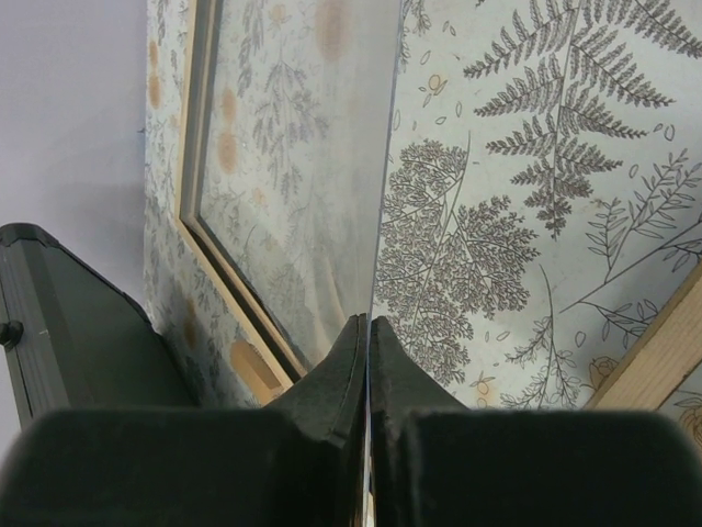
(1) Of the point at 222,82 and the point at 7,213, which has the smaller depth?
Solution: point at 222,82
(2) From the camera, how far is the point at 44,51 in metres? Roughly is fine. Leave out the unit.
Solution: 0.52
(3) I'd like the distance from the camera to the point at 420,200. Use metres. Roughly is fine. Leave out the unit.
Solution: 0.26
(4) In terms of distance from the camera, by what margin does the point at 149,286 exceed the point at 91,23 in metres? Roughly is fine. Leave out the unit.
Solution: 0.17
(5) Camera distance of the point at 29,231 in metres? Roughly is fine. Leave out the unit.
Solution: 0.49
